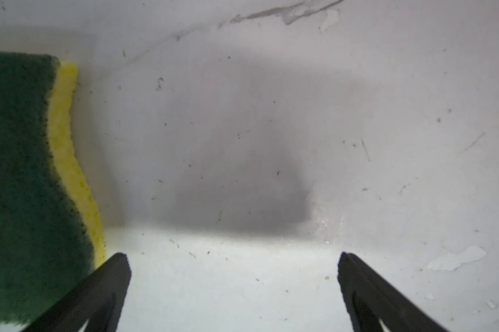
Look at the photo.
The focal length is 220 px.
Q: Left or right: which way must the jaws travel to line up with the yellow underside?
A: The lateral correction needed for the yellow underside is to the left.
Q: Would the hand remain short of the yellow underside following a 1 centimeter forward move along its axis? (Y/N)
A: Y
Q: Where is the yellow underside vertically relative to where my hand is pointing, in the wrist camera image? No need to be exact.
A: From the hand camera's perspective, the yellow underside is offset from the gripper centerline by 3 centimeters up.
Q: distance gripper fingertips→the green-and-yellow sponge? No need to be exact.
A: From the fingertips, the distance to the green-and-yellow sponge comes to 9 centimeters.
